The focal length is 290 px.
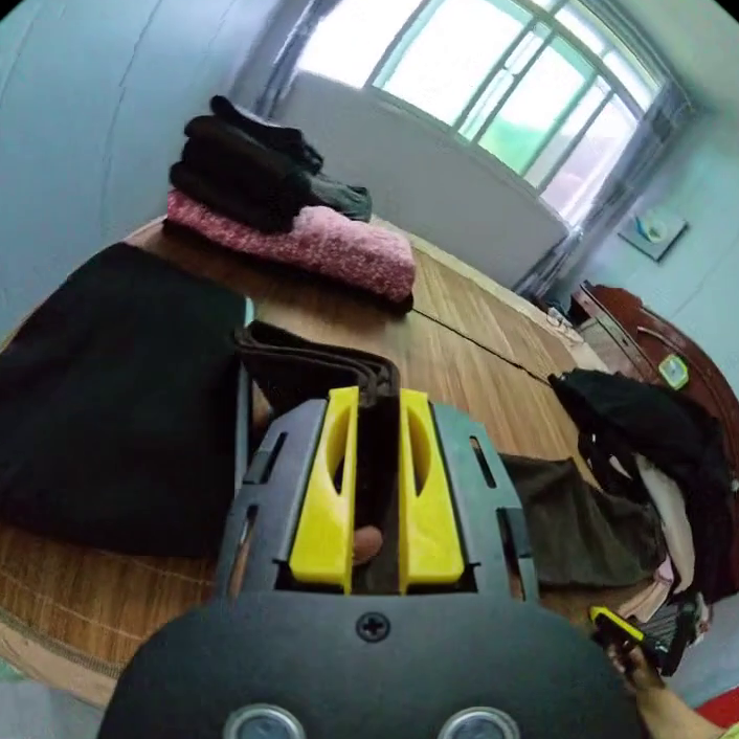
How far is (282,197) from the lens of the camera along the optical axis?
0.48 m

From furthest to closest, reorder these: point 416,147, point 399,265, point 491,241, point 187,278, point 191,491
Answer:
point 491,241
point 416,147
point 399,265
point 187,278
point 191,491

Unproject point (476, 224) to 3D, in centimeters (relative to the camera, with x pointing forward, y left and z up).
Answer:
(199.4, -79.2, 109.3)

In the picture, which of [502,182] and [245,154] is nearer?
[245,154]

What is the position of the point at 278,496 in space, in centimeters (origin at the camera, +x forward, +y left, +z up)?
(7.3, 2.5, -3.4)

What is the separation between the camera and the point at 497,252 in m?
2.13

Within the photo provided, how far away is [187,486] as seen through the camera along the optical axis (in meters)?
0.21

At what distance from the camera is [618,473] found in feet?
2.24

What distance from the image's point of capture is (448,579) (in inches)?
2.21

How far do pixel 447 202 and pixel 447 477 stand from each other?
7.402 feet

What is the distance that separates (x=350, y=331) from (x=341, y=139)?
70.21 inches

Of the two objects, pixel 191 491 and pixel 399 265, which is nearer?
pixel 191 491

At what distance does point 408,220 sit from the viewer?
6.478 ft

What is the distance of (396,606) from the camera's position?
0.148 ft

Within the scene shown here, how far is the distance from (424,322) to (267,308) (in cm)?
38.6

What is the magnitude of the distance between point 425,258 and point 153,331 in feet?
3.65

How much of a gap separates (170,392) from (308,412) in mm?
221

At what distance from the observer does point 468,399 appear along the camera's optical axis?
1.901 ft

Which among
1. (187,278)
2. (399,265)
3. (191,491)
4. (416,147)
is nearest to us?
(191,491)

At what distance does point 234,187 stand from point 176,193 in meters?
0.13

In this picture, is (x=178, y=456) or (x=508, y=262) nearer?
(x=178, y=456)

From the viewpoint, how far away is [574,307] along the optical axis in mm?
1908

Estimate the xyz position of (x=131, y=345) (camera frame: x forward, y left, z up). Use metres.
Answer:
(0.242, 0.240, 0.029)
